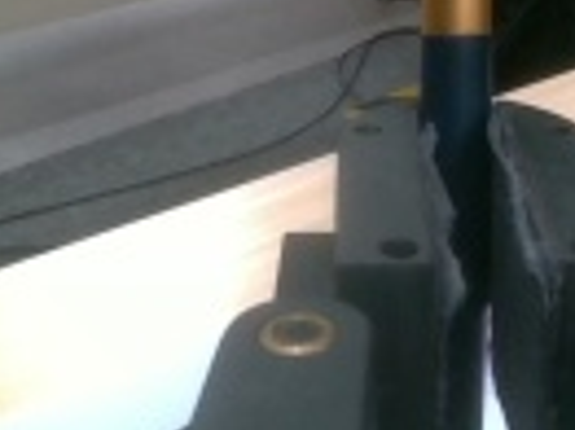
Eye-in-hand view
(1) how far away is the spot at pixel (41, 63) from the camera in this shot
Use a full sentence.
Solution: Along the camera's viewing axis, the spot at pixel (41, 63) is 163 centimetres out.
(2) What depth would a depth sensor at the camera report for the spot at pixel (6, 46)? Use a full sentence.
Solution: The distance between the lens and the spot at pixel (6, 46) is 158 centimetres.
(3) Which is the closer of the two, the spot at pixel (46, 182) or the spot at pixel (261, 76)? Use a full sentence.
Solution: Looking at the spot at pixel (46, 182) and the spot at pixel (261, 76), the camera sits closer to the spot at pixel (46, 182).
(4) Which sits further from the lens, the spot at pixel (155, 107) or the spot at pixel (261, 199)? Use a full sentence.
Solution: Of the spot at pixel (261, 199) and the spot at pixel (155, 107), the one sitting further away is the spot at pixel (155, 107).
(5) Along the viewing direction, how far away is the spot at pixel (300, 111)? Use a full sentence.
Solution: Along the camera's viewing axis, the spot at pixel (300, 111) is 182 centimetres out.
